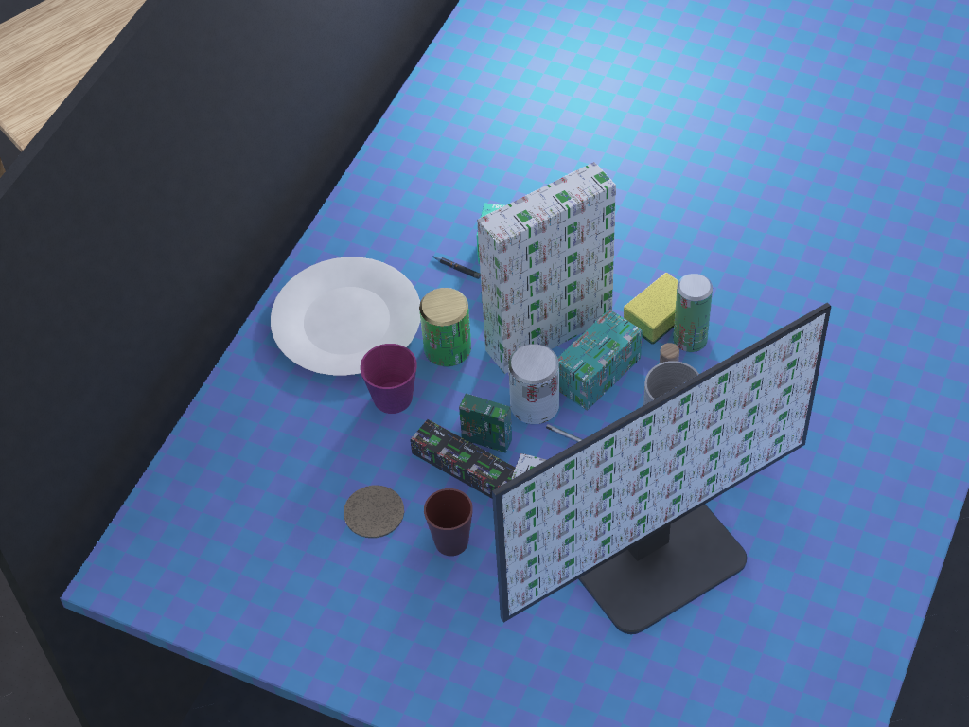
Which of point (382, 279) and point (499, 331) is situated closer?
point (499, 331)

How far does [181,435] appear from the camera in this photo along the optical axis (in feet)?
8.641

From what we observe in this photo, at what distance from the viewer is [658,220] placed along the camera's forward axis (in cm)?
285.5

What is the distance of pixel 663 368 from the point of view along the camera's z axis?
254.9cm

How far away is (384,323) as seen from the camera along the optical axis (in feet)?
9.000

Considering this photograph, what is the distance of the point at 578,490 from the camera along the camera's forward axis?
7.185 feet

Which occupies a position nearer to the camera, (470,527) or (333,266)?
(470,527)

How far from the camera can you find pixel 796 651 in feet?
7.798

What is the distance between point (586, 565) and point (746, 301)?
1.989ft

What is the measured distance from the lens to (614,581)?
2.442 m

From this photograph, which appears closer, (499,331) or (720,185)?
(499,331)

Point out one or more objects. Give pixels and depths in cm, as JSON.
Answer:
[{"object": "box", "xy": [548, 263], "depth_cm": 253.7}, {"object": "cup", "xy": [390, 376], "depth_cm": 266.4}]

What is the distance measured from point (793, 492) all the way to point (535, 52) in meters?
1.003

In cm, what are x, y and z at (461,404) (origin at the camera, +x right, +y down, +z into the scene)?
(-3.4, 6.0, 254.1)

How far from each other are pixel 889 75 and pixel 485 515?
3.698ft

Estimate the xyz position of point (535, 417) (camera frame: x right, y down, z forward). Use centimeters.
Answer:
(7.6, 8.1, 260.2)

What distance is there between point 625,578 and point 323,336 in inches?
25.01

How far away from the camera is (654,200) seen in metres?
2.882
